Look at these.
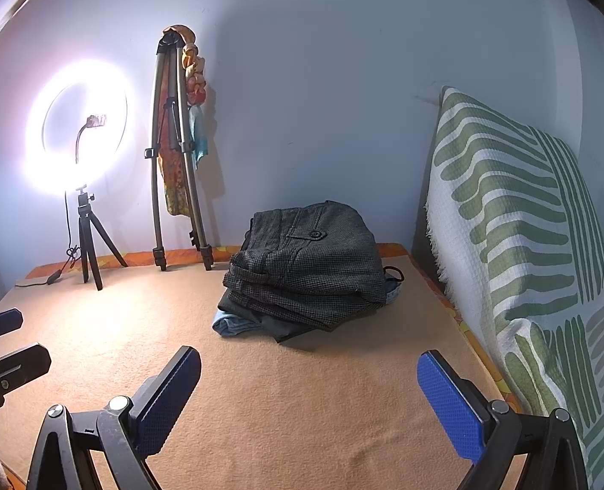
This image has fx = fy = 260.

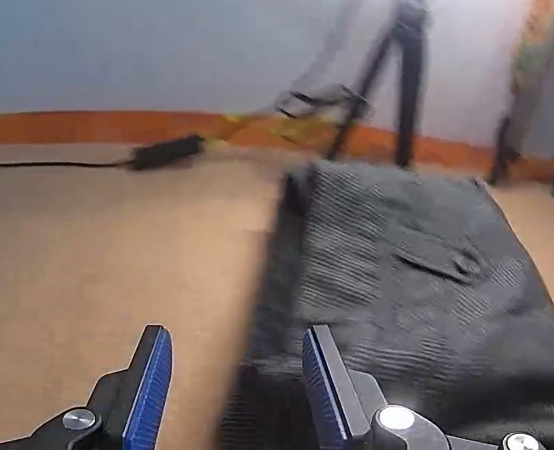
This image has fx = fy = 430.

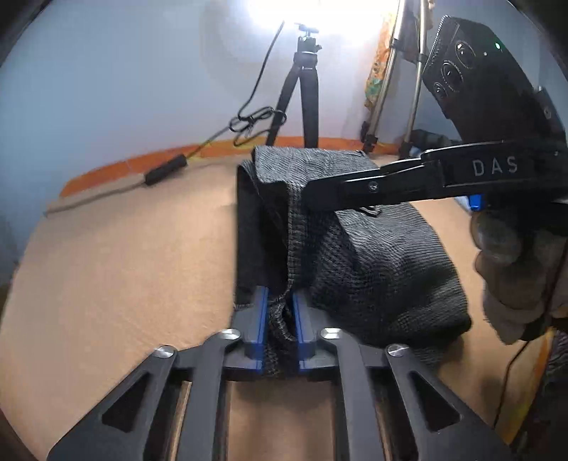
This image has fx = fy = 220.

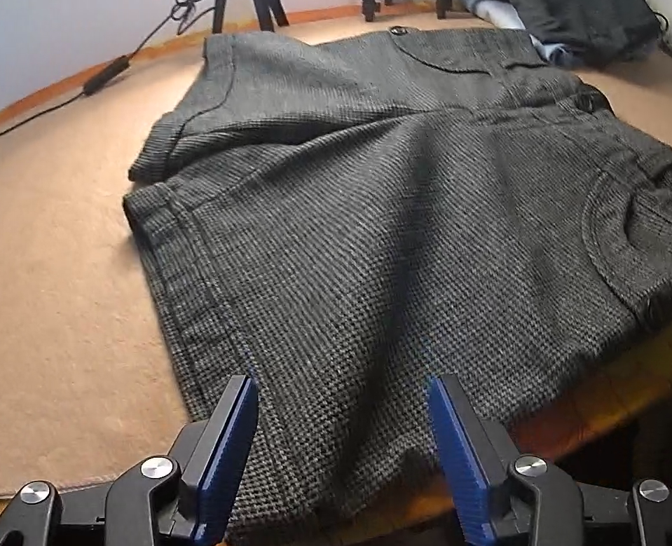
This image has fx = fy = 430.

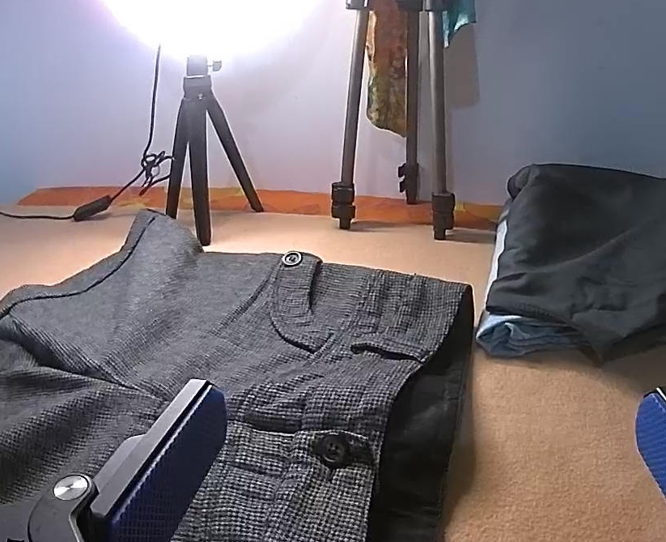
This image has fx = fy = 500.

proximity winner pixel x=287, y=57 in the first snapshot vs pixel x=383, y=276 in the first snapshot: pixel x=383, y=276 in the first snapshot
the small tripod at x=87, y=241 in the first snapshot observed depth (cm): 42
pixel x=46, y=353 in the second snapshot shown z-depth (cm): 22
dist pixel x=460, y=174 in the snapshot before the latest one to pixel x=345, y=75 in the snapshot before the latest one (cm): 13
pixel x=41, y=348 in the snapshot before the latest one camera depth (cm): 22
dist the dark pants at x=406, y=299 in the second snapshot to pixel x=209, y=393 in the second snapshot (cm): 13
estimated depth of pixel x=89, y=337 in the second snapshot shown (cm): 24
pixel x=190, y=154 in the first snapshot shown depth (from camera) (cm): 43
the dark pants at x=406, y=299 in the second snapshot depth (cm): 26
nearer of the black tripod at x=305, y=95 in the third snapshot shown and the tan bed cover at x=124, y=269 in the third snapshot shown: tan bed cover
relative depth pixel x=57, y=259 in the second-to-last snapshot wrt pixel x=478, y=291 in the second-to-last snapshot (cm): 5
